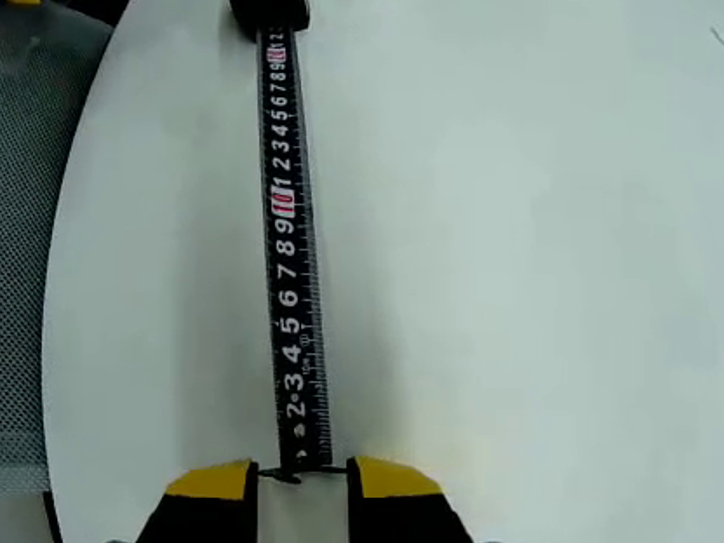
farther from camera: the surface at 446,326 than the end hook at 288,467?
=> Yes
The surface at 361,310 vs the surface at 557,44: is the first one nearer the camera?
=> Yes
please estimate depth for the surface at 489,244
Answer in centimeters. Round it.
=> 14
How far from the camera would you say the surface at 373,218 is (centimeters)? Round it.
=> 15
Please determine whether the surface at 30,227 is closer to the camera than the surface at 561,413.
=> No
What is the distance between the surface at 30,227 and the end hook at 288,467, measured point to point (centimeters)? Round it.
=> 26
